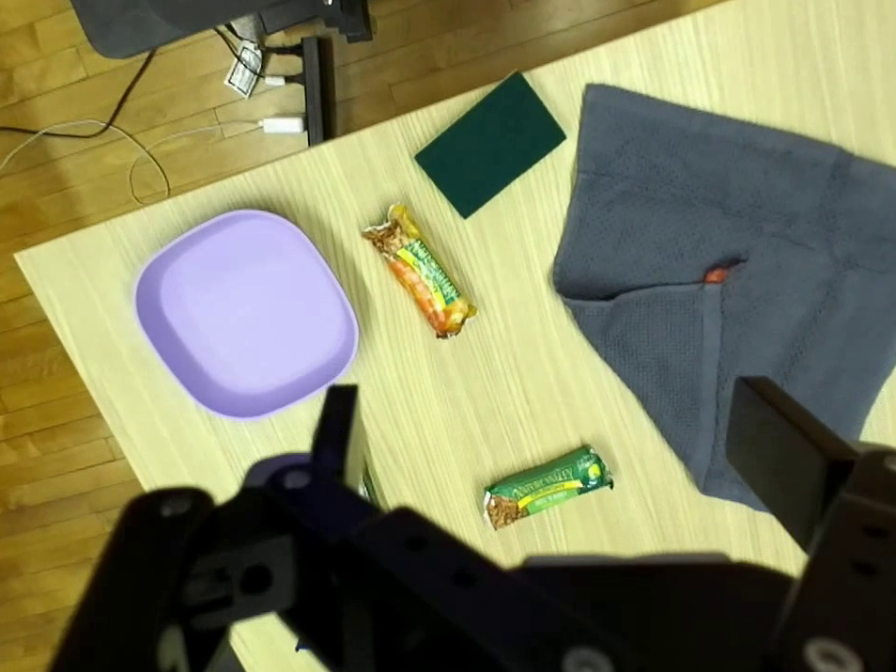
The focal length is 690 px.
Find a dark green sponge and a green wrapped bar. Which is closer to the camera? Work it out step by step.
Dark green sponge: at (492, 144), depth ~ 56.9 cm
Green wrapped bar: at (548, 486), depth ~ 67.7 cm
Comparison: 56.9 < 67.7
Closer to the camera: dark green sponge
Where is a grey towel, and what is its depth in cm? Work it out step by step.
Location: (833, 244)
Endpoints: (559, 246), (895, 364)
Span in pixels = sqrt((895 - 559)**2 + (364 - 246)**2) = 356 px
Real span ~ 33.2 cm
Depth = focal length * real span / span in pixels = 690 * 33.2 / 356 = 64.3 cm
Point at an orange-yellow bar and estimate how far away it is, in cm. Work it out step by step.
Location: (422, 273)
Endpoints: (384, 222), (462, 327)
Span in pixels = sqrt((462 - 384)**2 + (327 - 222)**2) = 131 px
Real span ~ 11.7 cm
Depth = focal length * real span / span in pixels = 690 * 11.7 / 131 = 61.6 cm
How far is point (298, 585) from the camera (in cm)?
10.8
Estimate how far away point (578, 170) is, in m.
0.59
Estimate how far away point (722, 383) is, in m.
0.65
